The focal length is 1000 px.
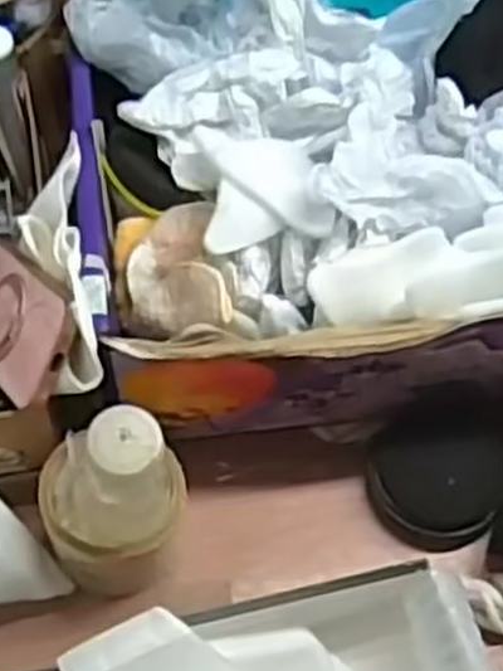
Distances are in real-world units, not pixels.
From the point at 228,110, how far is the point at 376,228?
0.132m

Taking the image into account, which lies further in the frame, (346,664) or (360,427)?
(360,427)

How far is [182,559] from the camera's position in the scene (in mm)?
659

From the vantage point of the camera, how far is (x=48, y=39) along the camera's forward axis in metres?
0.779

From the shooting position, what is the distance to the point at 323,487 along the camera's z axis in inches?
27.56

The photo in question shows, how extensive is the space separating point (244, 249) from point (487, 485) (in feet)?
0.753

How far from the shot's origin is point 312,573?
669 mm

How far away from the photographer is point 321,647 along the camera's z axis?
0.596 metres

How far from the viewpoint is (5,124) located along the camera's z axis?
2.386 feet

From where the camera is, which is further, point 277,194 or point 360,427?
point 360,427

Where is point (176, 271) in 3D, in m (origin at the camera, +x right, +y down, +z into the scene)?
(-0.047, -0.040, 0.634)

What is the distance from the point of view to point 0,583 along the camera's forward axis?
61.2 centimetres

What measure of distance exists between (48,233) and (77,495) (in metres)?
0.162

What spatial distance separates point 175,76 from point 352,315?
0.663 feet

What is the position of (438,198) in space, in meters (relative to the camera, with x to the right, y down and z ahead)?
(0.117, -0.085, 0.632)

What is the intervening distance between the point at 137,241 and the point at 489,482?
28.6 centimetres

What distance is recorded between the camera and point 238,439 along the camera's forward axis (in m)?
0.701

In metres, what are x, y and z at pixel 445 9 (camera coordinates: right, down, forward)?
(0.129, -0.216, 0.680)

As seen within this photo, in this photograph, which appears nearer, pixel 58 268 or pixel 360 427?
pixel 58 268

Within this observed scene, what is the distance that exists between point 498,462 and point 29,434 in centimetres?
31.5

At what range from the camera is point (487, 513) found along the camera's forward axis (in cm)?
66.8
